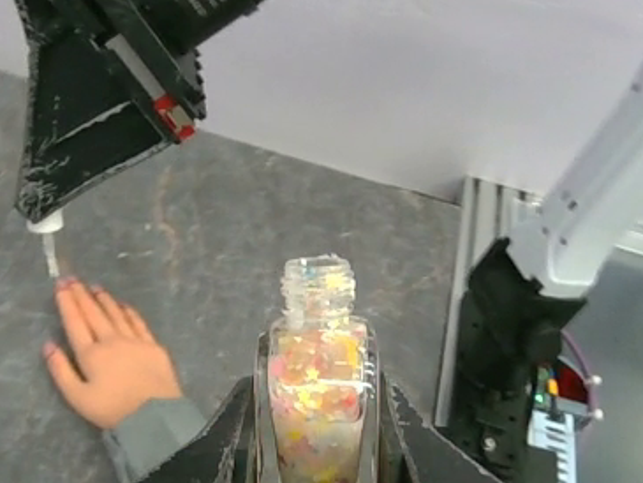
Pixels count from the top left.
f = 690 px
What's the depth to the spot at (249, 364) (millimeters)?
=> 607
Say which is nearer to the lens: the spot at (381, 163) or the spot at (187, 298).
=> spot at (187, 298)
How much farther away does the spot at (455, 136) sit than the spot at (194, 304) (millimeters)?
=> 202
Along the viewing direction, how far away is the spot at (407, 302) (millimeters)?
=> 701
